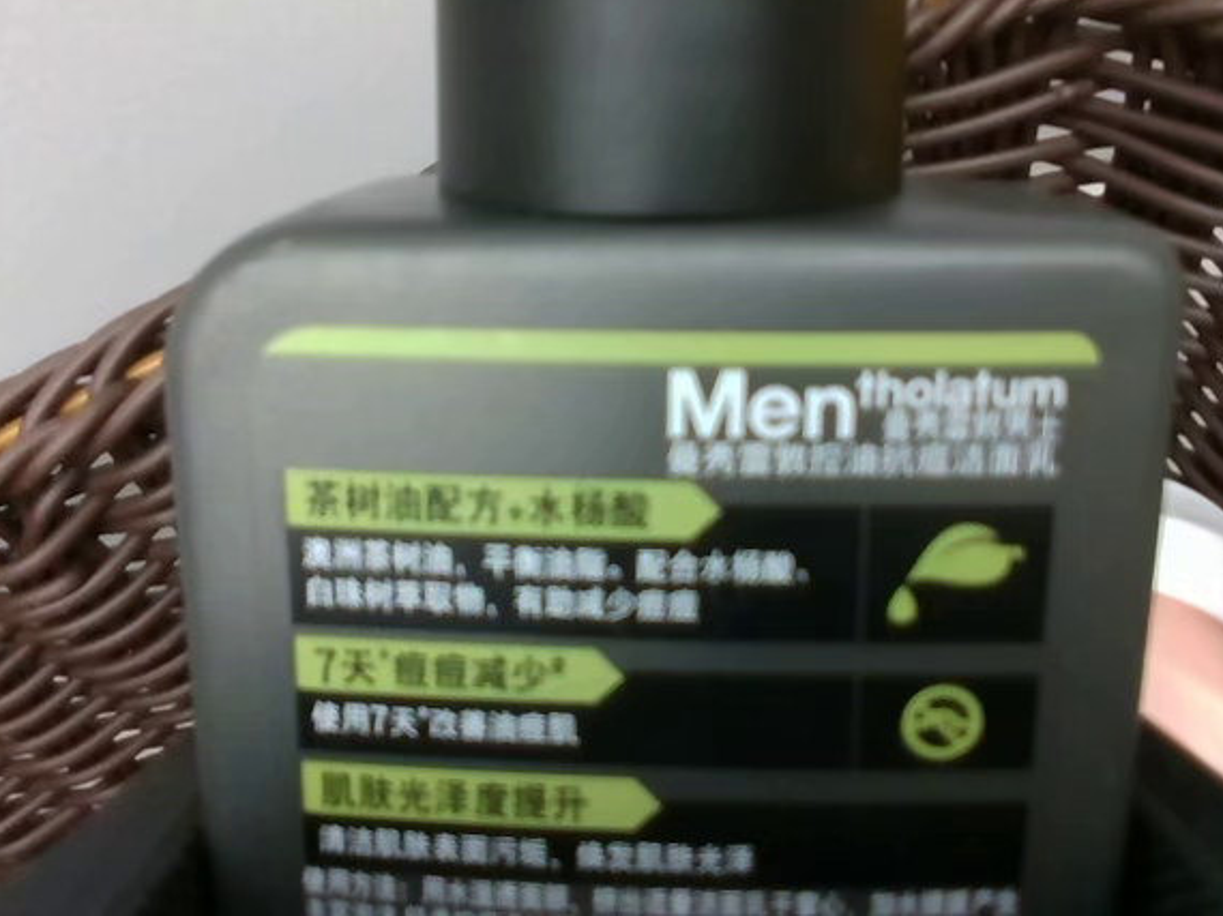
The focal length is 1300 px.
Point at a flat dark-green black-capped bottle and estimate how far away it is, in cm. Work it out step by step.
Position in the image: (664, 533)
Opposite edges: (172, 401), (1168, 401)
Size in pixels = 1168 - 172 = 996 px
Real size ~ 5.6 cm
Distance = focal length * real size / size in pixels = 1300 * 5.6 / 996 = 7.3 cm
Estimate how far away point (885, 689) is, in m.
0.076
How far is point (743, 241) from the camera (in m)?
0.071
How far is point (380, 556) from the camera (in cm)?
7.6
